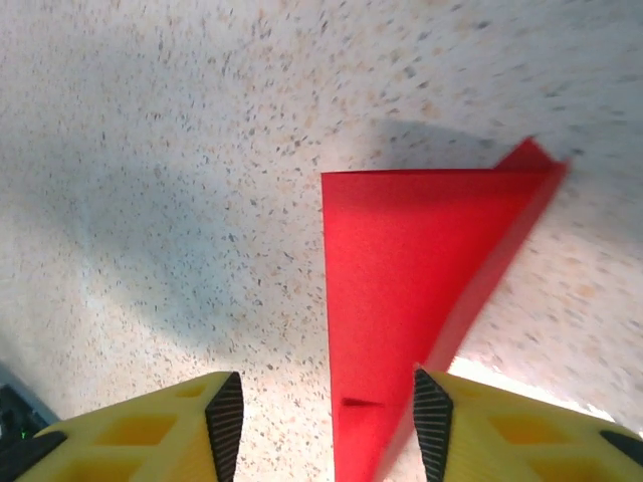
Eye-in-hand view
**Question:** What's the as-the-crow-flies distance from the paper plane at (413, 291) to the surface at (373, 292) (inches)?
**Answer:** roughly 0.7 in

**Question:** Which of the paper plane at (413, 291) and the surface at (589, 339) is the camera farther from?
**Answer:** The paper plane at (413, 291), it's more distant.

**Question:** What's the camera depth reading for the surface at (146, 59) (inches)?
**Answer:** 9.2 in.

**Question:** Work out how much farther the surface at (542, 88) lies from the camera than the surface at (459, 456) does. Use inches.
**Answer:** About 2.3 in.

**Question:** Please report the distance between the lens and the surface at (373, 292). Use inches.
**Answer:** About 6.6 in from the camera.

